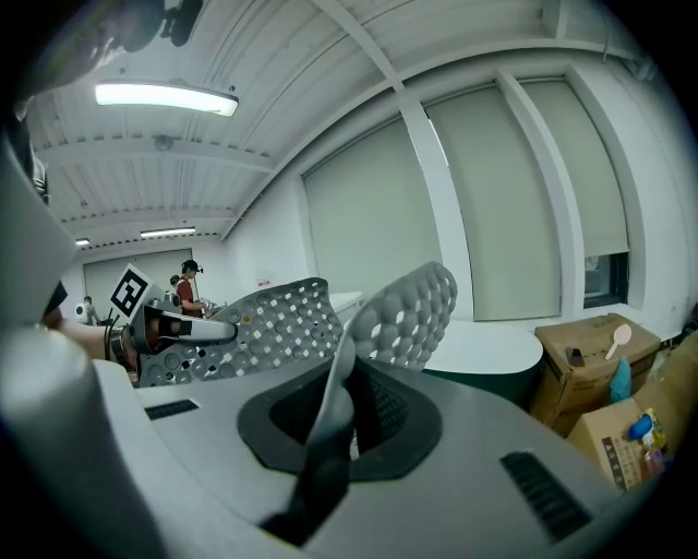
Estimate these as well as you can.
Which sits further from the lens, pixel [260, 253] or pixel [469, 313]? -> pixel [260, 253]
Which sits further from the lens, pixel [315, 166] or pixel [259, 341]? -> pixel [315, 166]
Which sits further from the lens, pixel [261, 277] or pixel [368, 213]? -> pixel [261, 277]
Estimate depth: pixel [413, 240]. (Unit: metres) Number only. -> 1.45
